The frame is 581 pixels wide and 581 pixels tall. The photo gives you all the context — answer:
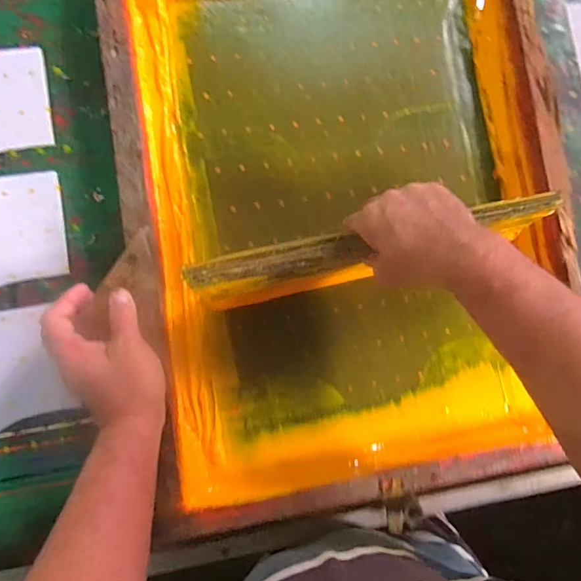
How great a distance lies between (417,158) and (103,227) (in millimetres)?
396

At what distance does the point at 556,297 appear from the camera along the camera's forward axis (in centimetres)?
30.2

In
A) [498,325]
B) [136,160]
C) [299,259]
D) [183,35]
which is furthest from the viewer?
[183,35]

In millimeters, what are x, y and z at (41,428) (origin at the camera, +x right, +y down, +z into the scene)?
(-275, 160, 513)

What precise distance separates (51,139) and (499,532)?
0.80 metres

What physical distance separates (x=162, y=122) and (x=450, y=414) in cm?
50.1

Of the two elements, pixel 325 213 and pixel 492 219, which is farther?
pixel 325 213

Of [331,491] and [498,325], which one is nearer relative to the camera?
[498,325]

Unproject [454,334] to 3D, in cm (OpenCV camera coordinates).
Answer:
(20.7, 5.7, 50.4)

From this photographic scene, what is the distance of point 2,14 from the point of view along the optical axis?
59.5 centimetres

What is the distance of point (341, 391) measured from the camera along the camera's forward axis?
497mm

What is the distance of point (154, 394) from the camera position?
16.12 inches

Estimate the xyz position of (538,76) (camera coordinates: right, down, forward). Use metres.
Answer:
(0.305, -0.258, 0.504)

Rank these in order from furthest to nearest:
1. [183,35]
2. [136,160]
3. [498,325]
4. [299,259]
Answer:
[183,35] → [136,160] → [299,259] → [498,325]

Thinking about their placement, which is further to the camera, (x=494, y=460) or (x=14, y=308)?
(x=14, y=308)

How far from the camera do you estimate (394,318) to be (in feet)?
1.67

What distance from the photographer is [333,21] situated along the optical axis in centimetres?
57.8

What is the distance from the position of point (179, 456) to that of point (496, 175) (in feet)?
1.70

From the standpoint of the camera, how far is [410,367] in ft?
1.64

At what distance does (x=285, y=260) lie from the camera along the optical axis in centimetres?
41.4

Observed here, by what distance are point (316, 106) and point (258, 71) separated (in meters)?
0.09

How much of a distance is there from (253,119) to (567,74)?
0.43 metres

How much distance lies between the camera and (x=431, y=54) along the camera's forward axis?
1.880ft
